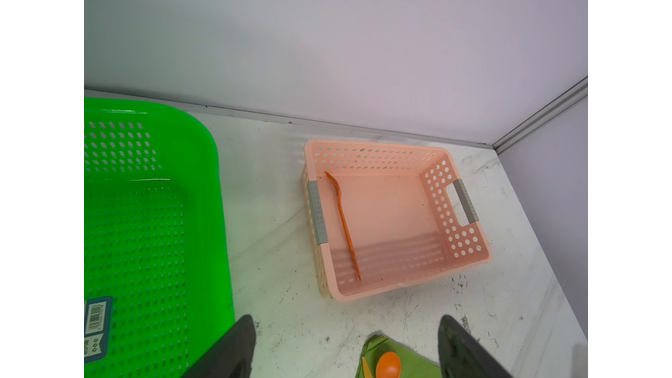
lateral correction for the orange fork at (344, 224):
0.3 centimetres left.
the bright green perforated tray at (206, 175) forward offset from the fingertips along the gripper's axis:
17.4 centimetres.
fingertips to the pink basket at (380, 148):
32.3 centimetres.
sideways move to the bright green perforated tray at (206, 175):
15.2 centimetres left.
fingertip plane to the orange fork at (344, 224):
25.9 centimetres.
